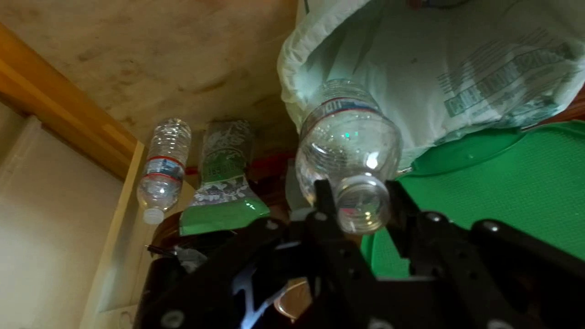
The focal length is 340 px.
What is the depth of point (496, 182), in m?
0.328
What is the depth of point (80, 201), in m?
1.805
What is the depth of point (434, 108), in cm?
35.8
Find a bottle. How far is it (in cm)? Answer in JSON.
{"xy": [350, 146], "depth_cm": 17.7}
